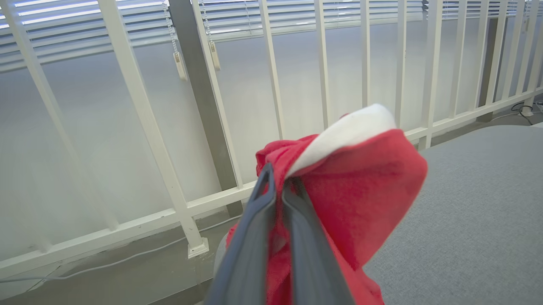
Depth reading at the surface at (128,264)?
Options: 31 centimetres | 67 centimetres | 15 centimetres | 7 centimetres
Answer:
67 centimetres
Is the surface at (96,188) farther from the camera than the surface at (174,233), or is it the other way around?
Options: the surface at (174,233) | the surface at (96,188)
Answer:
the surface at (174,233)
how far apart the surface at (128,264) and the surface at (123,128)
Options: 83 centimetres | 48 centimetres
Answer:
48 centimetres
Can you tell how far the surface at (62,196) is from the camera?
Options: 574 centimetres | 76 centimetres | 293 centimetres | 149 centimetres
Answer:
76 centimetres
